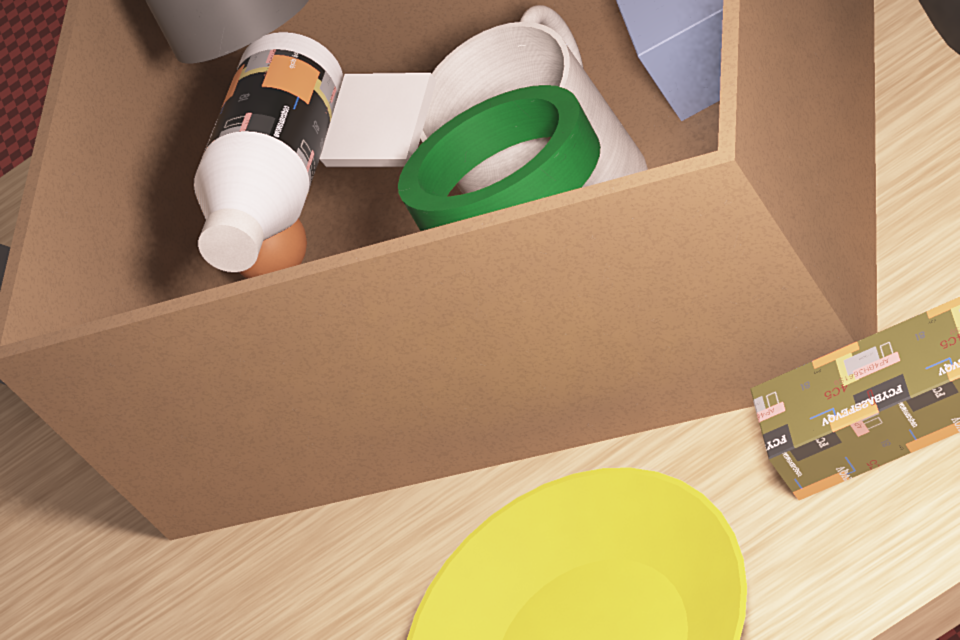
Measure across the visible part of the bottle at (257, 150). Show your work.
True size ≈ 5.5 cm
Edges: (211, 134), (314, 171)
Size in pixels = √((314 - 211)² + (171 - 134)²) = 109 px
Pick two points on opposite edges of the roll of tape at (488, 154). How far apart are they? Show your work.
True size ≈ 10.0 cm
Edges: (399, 179), (591, 126)
Size in pixels = √((591 - 399)² + (179 - 126)²) = 199 px
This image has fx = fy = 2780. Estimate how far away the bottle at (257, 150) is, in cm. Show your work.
Distance = focal length · true size / size in pixels = 2780 · 5.5 / 109 = 140.3 cm
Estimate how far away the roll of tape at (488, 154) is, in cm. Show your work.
Distance = focal length · true size / size in pixels = 2780 · 10.0 / 199 = 139.7 cm
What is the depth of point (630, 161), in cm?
144.6
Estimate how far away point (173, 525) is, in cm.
146.6
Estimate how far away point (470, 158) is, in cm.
137.7
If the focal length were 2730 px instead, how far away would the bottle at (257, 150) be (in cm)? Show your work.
Distance = focal length · true size / size in pixels = 2730 · 5.5 / 109 = 137.8 cm
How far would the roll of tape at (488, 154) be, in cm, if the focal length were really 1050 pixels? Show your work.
Distance = focal length · true size / size in pixels = 1050 · 10.0 / 199 = 52.8 cm
